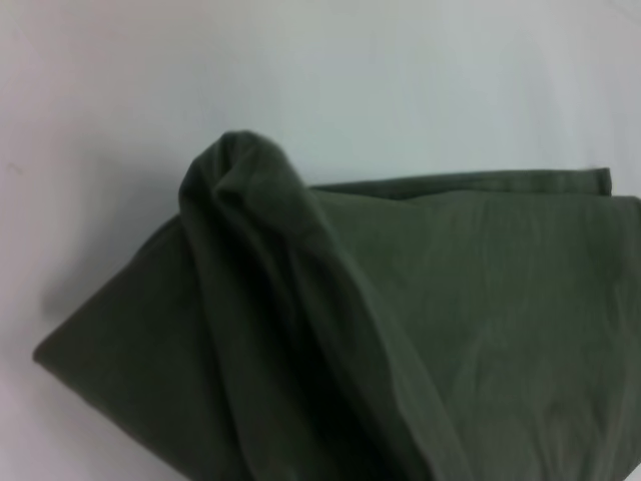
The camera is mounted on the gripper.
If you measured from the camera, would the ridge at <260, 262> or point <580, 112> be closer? ridge at <260, 262>
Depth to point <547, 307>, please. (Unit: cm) 39.8
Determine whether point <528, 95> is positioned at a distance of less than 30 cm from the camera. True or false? false
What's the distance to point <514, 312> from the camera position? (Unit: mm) 378
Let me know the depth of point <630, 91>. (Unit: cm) 65.2
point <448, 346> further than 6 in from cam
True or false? true
